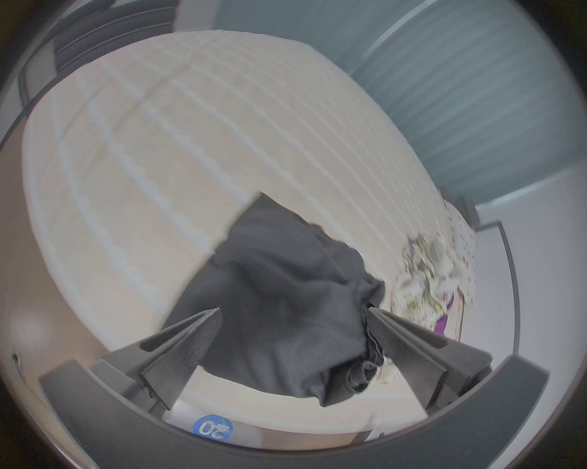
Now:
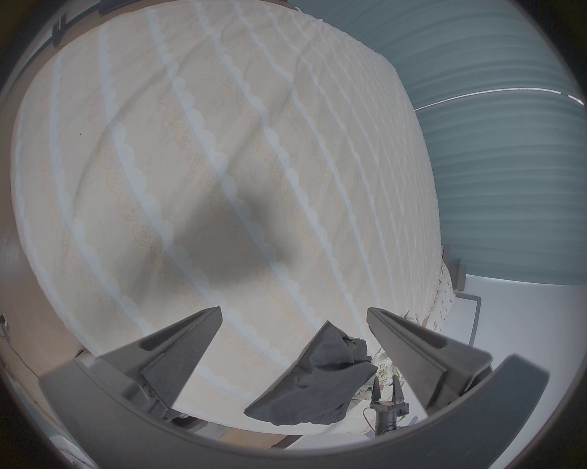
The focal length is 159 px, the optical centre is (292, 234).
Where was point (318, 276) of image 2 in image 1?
[225, 144]
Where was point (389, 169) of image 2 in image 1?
[307, 92]
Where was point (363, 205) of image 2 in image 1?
[273, 105]
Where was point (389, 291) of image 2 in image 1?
[364, 192]
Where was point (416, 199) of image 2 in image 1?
[364, 122]
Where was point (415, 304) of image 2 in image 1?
[426, 232]
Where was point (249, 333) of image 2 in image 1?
[148, 188]
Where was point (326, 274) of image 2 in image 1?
[236, 144]
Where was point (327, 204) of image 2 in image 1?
[226, 102]
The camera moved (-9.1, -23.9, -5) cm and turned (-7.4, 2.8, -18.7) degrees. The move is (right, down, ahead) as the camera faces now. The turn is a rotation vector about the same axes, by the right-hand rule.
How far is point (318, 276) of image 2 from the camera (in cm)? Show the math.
Match in image 1: (225, 144)
Lens distortion: too large to triangulate
Depth ~ 22.4 cm
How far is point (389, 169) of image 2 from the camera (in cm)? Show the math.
Match in image 1: (307, 92)
Lens distortion: too large to triangulate
Depth ~ 35.0 cm
